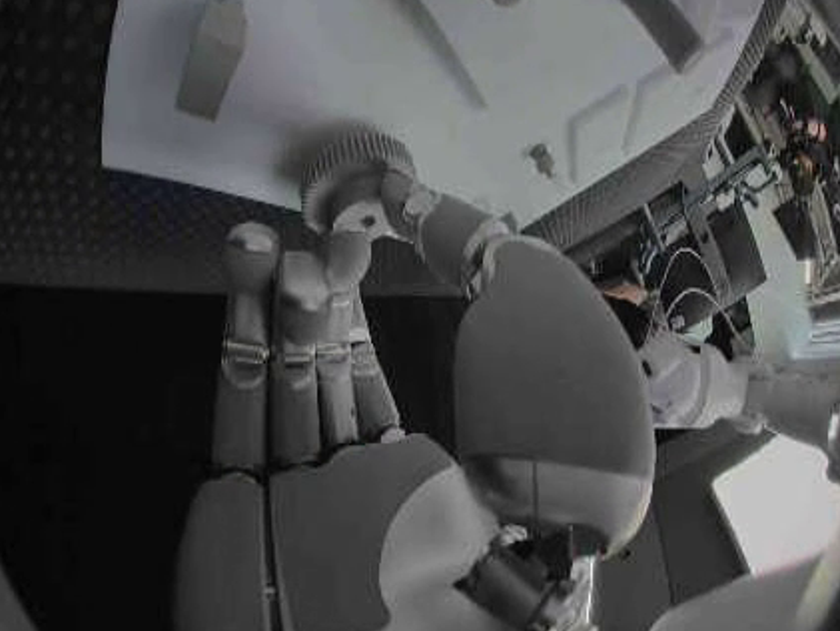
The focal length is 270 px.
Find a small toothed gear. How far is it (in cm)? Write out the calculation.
Position in the image: (358, 158)
Endpoints: (301, 197), (408, 151)
Apparent span = sqrt((408 - 301)^2 + (197 - 151)^2) = 116 px
True span: about 5.4 cm
Depth = focal length * true span / apparent span = 270 * 5.4 / 116 = 12.6 cm
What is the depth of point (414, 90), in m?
0.111
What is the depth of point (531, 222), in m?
0.350
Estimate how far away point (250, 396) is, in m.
0.077
